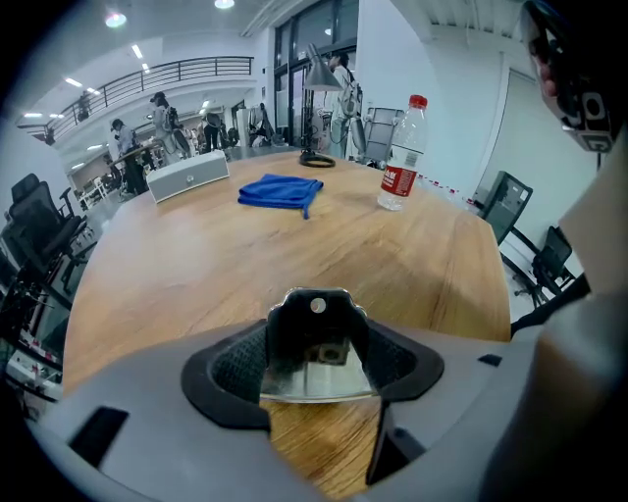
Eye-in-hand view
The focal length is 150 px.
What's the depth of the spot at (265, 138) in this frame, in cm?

approximately 403.0 cm

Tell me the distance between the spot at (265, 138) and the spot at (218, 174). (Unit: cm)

approximately 511.5 cm

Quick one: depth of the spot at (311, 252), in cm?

approximately 19.4 cm

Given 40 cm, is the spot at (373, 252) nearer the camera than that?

yes

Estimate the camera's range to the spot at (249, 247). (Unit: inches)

approximately 7.7 in

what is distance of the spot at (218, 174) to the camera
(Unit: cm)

approximately 38.8 cm

